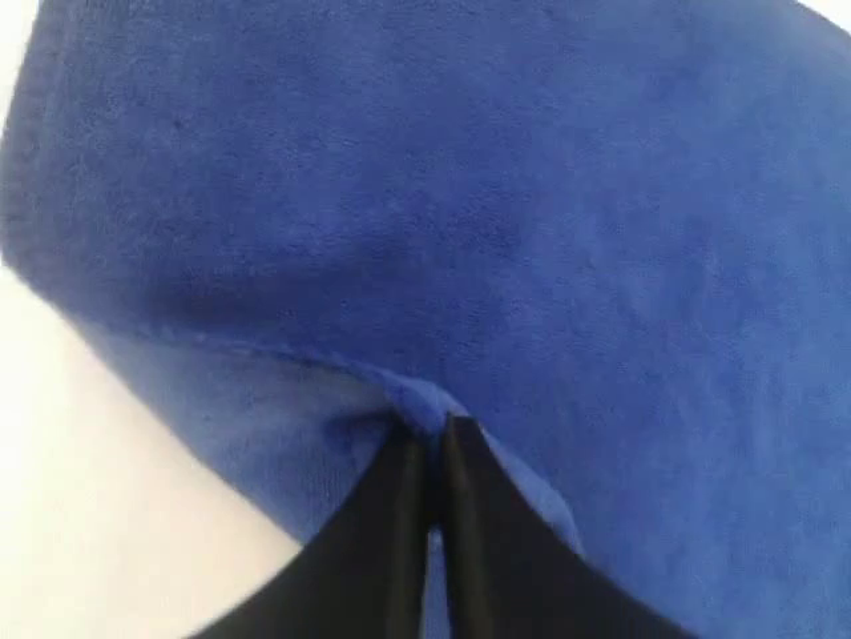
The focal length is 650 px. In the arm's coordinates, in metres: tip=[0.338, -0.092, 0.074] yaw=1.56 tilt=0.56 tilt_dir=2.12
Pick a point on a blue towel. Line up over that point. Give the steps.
Blue towel: pixel (553, 220)
Spot straight below the gripper: (331, 402)
Gap right in the picture ≈ 0.067 m
Gap up in the picture ≈ 0.048 m
Picture right, in the arm's axes = (cos(yaw), sin(yaw)) = (cos(1.56), sin(1.56)) = (0.011, 1.000)
Picture up, in the arm's axes = (-sin(yaw), cos(yaw)) = (-1.000, 0.011)
Move = gap right · picture right + gap up · picture up = 0.067 · (0.011, 1.000) + 0.048 · (-1.000, 0.011) = (-0.047, 0.068) m
New position = tip + move = (0.338, -0.092) + (-0.047, 0.068) = (0.291, -0.024) m
Length of the move = √((-0.047)² + 0.068²) = 0.083 m
Lined up before the move (within 0.02 m)? 0.083 ≥ 0.02, so no
